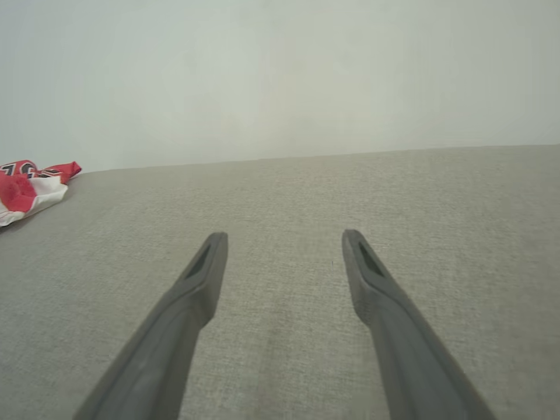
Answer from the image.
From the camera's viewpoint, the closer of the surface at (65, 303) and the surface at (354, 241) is the surface at (354, 241).
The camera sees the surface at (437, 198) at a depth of 23.9 cm.
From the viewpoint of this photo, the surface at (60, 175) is 51.8 cm away.
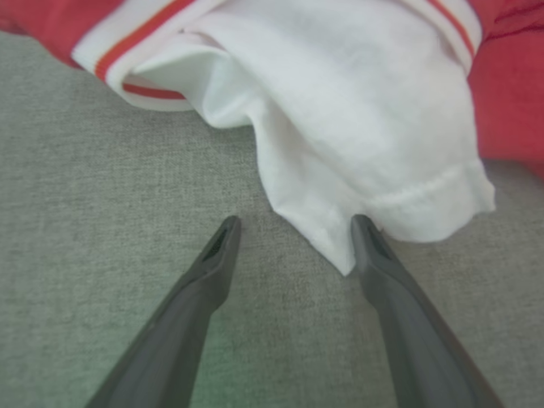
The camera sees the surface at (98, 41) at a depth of 8.5 cm.
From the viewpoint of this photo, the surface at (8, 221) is 11.4 cm away.
